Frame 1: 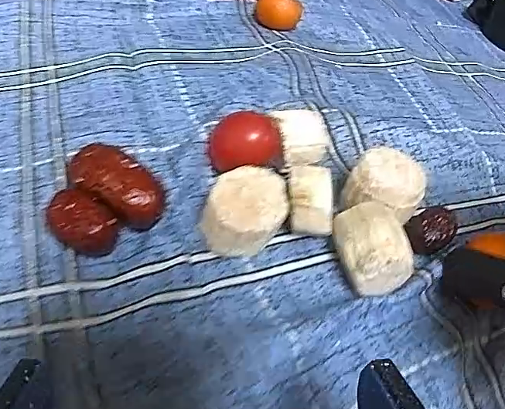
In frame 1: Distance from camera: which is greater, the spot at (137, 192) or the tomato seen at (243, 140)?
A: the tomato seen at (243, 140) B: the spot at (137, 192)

A

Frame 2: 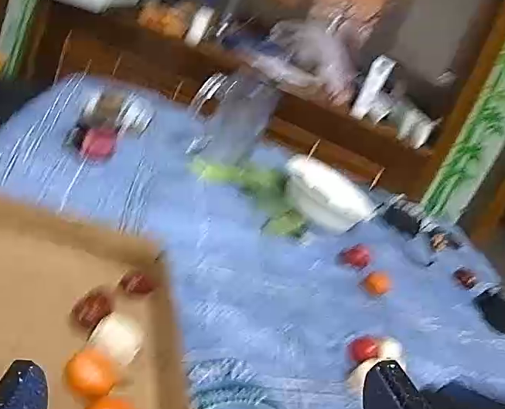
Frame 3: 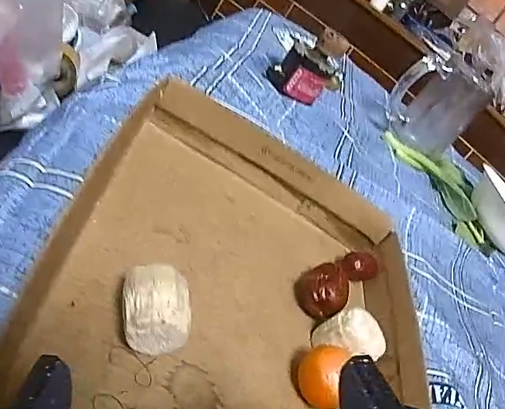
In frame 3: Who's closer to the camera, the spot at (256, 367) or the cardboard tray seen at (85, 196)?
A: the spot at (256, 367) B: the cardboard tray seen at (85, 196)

B

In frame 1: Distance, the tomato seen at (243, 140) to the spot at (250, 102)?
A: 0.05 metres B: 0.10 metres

A

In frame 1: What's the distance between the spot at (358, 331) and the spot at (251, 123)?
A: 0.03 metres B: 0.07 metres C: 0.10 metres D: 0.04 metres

C

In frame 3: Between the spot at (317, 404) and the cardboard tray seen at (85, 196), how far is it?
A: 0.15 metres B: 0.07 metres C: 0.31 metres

A

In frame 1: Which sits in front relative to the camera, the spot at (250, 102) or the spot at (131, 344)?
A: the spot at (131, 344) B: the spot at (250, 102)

A

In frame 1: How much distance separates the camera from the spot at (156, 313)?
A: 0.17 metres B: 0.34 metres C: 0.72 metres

A

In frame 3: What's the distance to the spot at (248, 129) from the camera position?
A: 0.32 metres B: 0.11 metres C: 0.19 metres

A

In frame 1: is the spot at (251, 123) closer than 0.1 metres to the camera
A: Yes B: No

B

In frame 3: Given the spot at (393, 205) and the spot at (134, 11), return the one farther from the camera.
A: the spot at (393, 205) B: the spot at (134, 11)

B

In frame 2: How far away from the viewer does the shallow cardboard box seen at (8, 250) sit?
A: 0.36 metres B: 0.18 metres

A

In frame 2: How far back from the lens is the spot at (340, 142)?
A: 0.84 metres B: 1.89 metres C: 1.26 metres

C

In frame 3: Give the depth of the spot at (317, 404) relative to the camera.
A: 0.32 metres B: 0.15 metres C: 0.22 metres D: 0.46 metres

C

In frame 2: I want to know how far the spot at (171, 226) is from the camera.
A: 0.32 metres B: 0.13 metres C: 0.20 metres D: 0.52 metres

D

